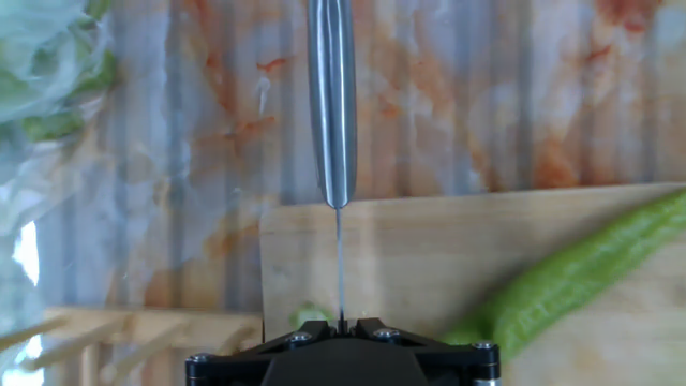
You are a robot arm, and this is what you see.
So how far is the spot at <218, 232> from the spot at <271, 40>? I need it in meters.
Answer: 0.140
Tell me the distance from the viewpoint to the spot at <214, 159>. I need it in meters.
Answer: 0.342
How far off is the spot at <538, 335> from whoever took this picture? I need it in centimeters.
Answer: 30.3
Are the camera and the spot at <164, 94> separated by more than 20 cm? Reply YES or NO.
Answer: YES.
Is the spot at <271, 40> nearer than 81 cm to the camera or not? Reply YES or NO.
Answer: YES.
